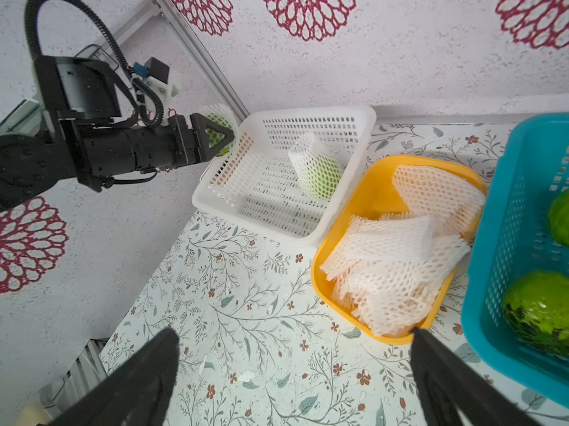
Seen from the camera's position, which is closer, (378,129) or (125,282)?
(378,129)

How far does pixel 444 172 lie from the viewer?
1.034ft

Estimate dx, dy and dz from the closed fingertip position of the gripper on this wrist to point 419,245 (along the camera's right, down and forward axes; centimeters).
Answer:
(14.4, -1.6, 16.0)

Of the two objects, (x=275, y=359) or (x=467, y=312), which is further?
(x=275, y=359)

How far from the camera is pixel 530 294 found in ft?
0.704

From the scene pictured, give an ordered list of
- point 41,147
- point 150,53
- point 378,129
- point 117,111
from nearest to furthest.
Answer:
point 41,147 → point 117,111 → point 378,129 → point 150,53

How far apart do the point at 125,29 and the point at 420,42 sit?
622 millimetres

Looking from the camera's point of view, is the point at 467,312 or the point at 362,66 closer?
the point at 467,312

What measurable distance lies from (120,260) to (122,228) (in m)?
0.082

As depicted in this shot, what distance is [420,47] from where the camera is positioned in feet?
1.315

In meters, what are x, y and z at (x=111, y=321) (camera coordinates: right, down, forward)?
(-0.464, 0.272, 0.672)

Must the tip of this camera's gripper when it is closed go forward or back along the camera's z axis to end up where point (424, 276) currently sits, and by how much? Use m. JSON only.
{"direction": "forward", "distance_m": 0.163}

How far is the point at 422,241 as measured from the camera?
257mm

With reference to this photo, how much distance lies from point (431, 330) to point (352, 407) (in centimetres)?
13.5

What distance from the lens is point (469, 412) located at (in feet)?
0.211

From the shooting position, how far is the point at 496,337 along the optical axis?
0.230 meters

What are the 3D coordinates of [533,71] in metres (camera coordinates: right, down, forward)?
(0.388, -0.205, 0.348)

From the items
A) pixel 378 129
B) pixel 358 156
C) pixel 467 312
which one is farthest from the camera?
pixel 378 129

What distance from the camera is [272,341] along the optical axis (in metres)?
0.395

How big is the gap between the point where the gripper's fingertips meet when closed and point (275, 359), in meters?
0.328

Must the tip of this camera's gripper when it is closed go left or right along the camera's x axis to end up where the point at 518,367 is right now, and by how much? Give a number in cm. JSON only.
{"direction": "right", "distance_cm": 17.2}

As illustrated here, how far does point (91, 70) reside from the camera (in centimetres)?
27.1

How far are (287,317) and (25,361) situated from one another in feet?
2.032

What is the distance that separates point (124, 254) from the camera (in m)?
0.663

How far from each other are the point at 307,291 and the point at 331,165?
0.213 m

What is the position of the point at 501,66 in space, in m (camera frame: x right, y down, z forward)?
(0.352, -0.221, 0.364)

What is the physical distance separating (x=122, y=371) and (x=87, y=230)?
0.670 meters
